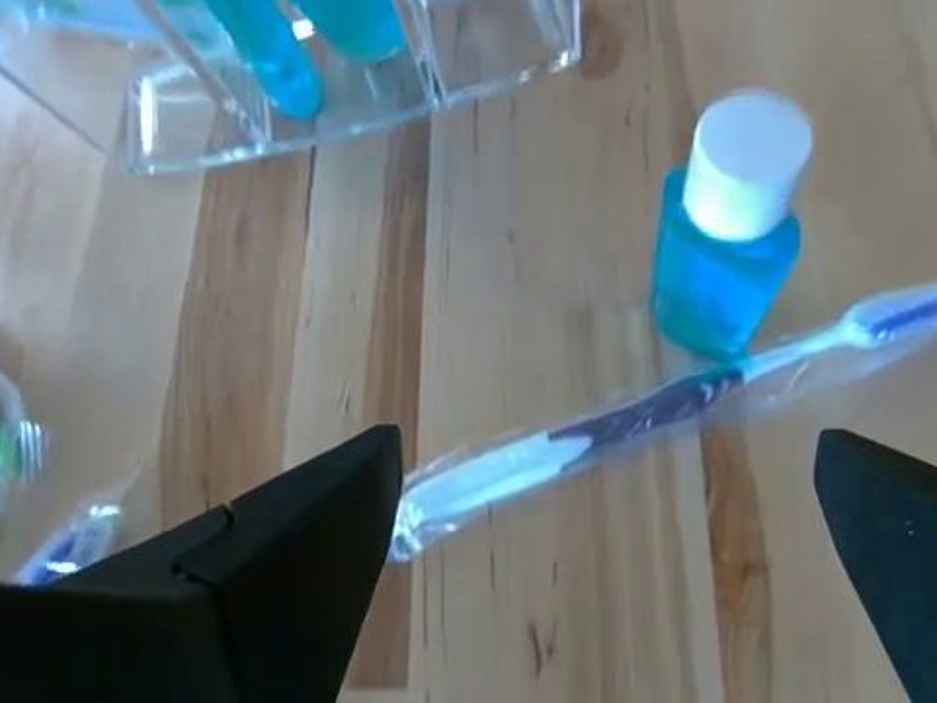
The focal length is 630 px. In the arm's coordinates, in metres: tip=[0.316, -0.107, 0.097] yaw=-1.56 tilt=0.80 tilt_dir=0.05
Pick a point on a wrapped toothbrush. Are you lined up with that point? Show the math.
Wrapped toothbrush: at (674, 403)
Where the gripper would land if lowered vertically: (600, 550)
Gap right in the picture ≈ 0.023 m
Gap up in the picture ≈ 0.042 m
Picture right, in the arm's axes = (cos(yaw), sin(yaw)) = (cos(-1.56), sin(-1.56)) = (0.011, -1.000)
Picture up, in the arm's axes = (-sin(yaw), cos(yaw)) = (1.000, 0.011)
Move = gap right · picture right + gap up · picture up = 0.023 · (0.011, -1.000) + 0.042 · (1.000, 0.011) = (0.042, -0.023) m
Goal = tip + move = (0.316, -0.107) + (0.042, -0.023) = (0.358, -0.130) m
Distance to move = √(0.042² + (-0.023)²) = 0.048 m
Lined up (within 0.02 m)? 0.048 ≥ 0.02, so no
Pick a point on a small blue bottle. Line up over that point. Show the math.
Small blue bottle: at (727, 233)
Where the gripper would land if lowered vertically: (600, 550)
Gap right in the picture ≈ 0.028 m
Gap up in the picture ≈ 0.053 m
Picture right, in the arm's axes = (cos(yaw), sin(yaw)) = (cos(-1.56), sin(-1.56)) = (0.011, -1.000)
Picture up, in the arm's axes = (-sin(yaw), cos(yaw)) = (1.000, 0.011)
Move = gap right · picture right + gap up · picture up = 0.028 · (0.011, -1.000) + 0.053 · (1.000, 0.011) = (0.053, -0.027) m
Goal = tip + move = (0.316, -0.107) + (0.053, -0.027) = (0.369, -0.134) m
Distance to move = √(0.053² + (-0.027)²) = 0.059 m
Already lined up (within 0.02 m)? 0.059 ≥ 0.02, so no
